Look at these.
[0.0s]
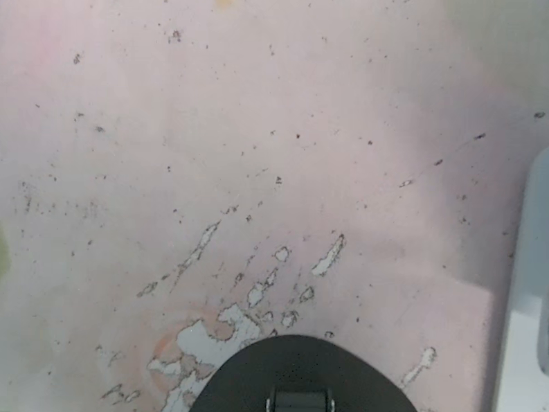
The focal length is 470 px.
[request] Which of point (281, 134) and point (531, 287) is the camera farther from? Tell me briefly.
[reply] That's point (281, 134).
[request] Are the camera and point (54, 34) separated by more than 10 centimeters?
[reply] Yes
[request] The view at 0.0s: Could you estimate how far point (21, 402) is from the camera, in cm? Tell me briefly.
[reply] Around 15.2 centimeters.
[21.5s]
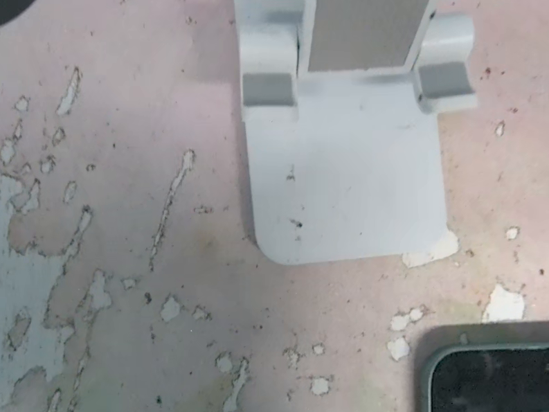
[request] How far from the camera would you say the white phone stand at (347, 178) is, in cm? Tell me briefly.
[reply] That's 16.0 centimeters.
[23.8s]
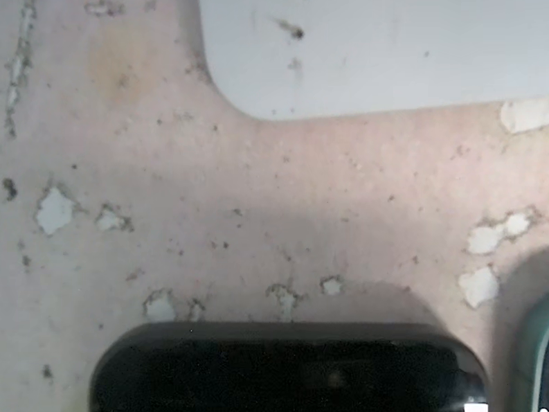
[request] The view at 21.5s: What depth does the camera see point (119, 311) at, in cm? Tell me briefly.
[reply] That's 15.8 centimeters.
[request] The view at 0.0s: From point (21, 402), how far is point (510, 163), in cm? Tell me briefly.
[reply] Around 18.3 centimeters, point to point.
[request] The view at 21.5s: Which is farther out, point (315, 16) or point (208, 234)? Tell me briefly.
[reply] Point (208, 234) is the farther one.
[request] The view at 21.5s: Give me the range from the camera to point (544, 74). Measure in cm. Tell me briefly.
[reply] Roughly 17.8 centimeters from the viewpoint.
